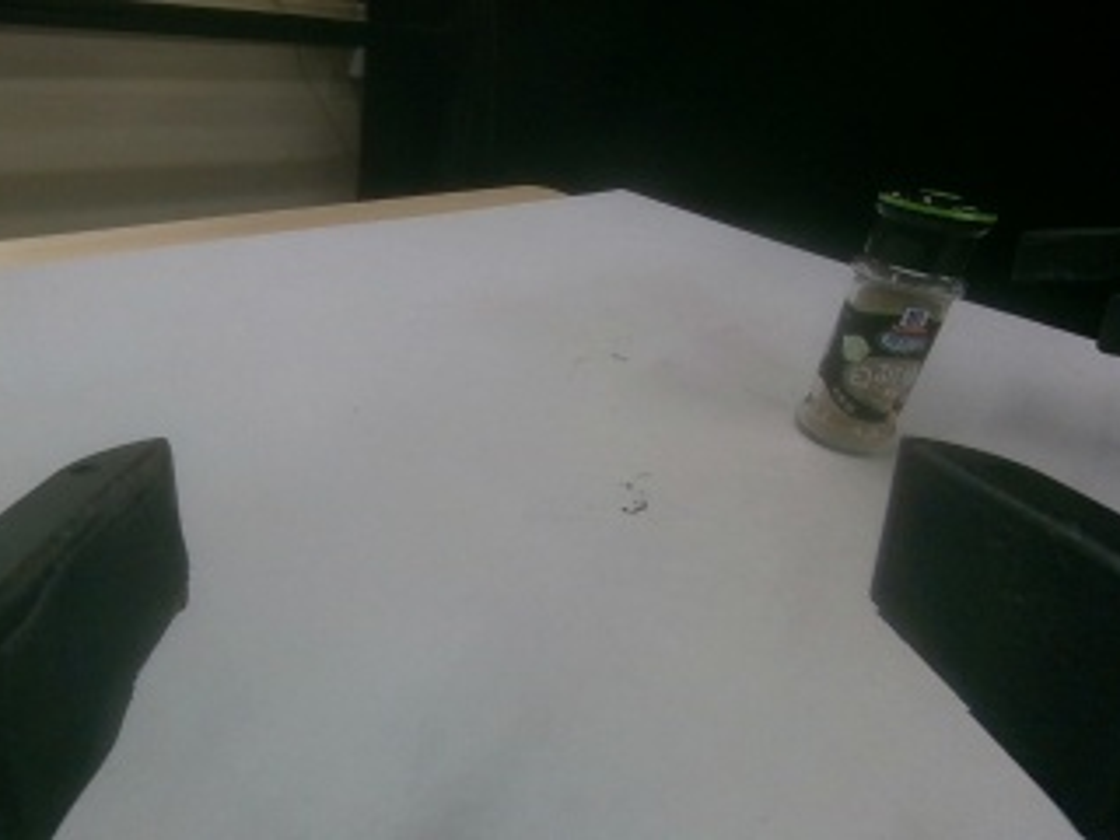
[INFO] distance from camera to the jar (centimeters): 30.7
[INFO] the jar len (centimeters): 11.1
